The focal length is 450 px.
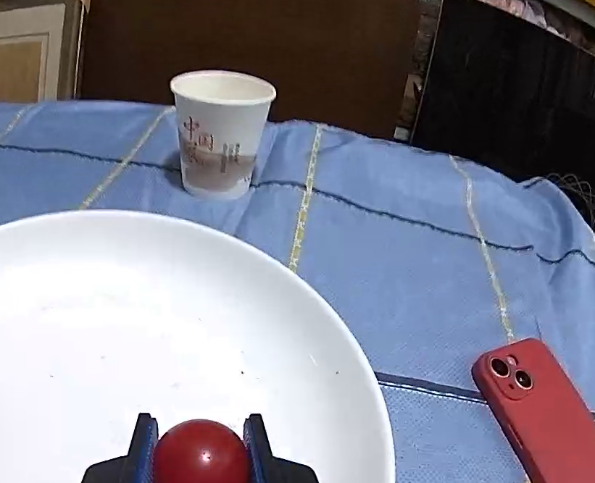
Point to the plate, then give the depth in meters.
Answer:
[69,271], 0.219 meters

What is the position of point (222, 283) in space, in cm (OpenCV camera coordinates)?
(-3.9, 2.2, 22.8)

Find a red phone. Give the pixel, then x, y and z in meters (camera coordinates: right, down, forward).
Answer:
[557,443], at (0.157, 0.104, 0.206)

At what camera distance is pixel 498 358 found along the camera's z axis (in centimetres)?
24.5

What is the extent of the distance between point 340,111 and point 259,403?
39.76 inches

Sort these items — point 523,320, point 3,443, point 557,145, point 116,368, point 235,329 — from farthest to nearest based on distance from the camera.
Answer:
point 557,145
point 523,320
point 235,329
point 116,368
point 3,443

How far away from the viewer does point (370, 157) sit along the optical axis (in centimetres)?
42.5

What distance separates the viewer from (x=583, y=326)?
0.298 m

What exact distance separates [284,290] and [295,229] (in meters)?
0.102

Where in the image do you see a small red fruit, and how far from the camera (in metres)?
[200, 467], 0.094 metres

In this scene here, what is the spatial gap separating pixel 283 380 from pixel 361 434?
0.048 meters

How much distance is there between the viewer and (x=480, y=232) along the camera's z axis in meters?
0.376

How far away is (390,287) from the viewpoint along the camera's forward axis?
29.1 cm

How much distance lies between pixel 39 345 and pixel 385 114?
1.057m

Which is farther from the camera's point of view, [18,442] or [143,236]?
[143,236]

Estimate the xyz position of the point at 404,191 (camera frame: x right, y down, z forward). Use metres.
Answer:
(0.097, -0.047, 0.396)

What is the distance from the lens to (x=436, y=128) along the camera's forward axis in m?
1.054

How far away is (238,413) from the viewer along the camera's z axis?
187mm

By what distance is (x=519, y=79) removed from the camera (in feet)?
3.099

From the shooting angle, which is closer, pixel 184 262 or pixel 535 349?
pixel 184 262
